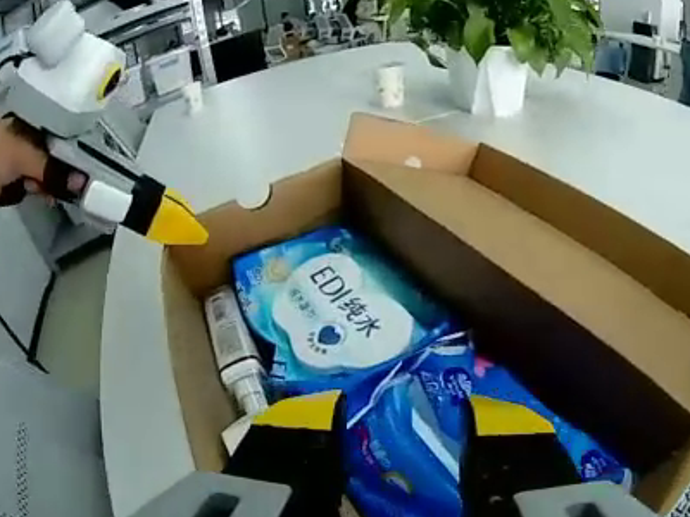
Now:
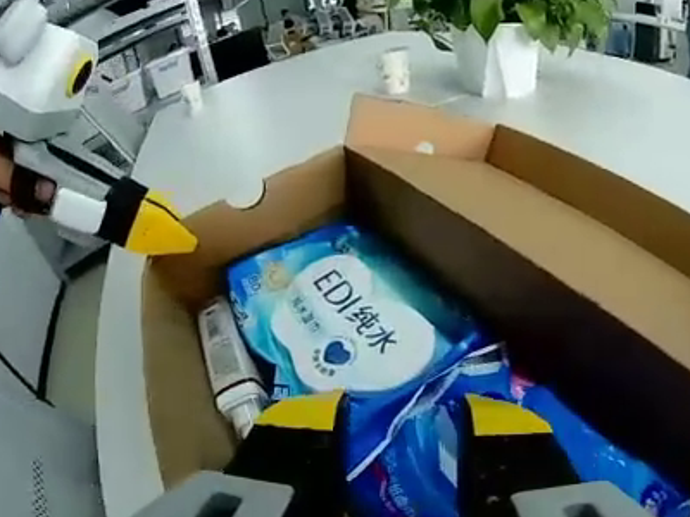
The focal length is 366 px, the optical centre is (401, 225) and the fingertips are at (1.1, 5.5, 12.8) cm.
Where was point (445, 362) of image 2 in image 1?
[420, 344]
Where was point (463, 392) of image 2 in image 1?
[433, 367]
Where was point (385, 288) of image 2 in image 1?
[372, 283]
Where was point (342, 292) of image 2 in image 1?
[335, 285]
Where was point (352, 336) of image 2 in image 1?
[343, 322]
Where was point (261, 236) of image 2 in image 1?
[265, 234]
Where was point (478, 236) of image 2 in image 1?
[458, 246]
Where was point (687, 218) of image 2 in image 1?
[648, 235]
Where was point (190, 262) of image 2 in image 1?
[200, 253]
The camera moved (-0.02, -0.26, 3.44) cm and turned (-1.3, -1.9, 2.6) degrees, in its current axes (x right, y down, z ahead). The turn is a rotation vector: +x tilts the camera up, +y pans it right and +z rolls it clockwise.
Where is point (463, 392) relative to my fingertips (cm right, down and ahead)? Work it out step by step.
Match in image 1: (433, 367)
Lens distortion: too large to triangulate
Depth by eye ≈ 13.4 cm
Right of the camera ≈ 2.5 cm
Down from the camera ≈ 6.7 cm
Offset = (right, down, depth) - fingertips = (2.5, 6.7, 13.4) - (1.1, 5.5, 12.8) = (1.4, 1.2, 0.6) cm
Is that point where the fingertips would close? maybe
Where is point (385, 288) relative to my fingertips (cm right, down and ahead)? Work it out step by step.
Match in image 1: (372, 283)
Lens distortion: small
With the camera's turn undone = (372, 283) rotated by (1.3, 1.9, -2.6) degrees = (387, 275)
Disparity in y = 275 - 288 = -13 px
Pixels from centre = 275 - 225 = 50 px
Depth = (focal length × move down - pixels from centre × move ahead) / disparity = (366 × (-0.26) - 50 × 3.44) / (-13) = (-95.16 - 172) / (-13) = -267.16 / (-13) = 20.6 cm
Right of the camera = (x - centre x) × depth / focal length = (385 - 401) × 20.6 / 366 = -0.9 cm
Down from the camera = (y - centre y) × depth / focal length = (288 - 225) × 20.6 / 366 = 3.5 cm
Offset = (right, down, depth) - fingertips = (-0.9, 3.5, 20.6) - (1.1, 5.5, 12.8) = (-2.0, -2.0, 7.8) cm
Is that point where the fingertips would close? no
